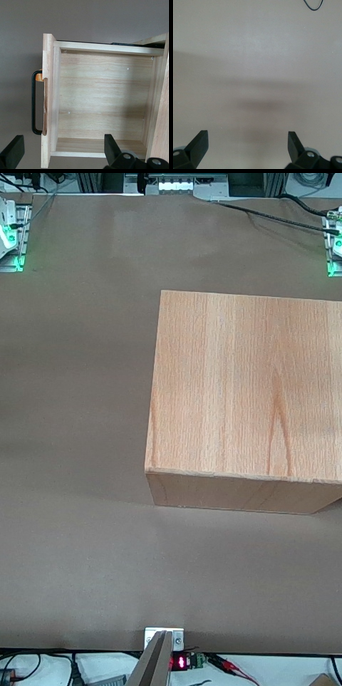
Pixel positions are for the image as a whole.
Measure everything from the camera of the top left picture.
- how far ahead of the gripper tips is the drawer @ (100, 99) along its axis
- Around 237 millimeters.
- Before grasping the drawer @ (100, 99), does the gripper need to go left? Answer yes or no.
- No.
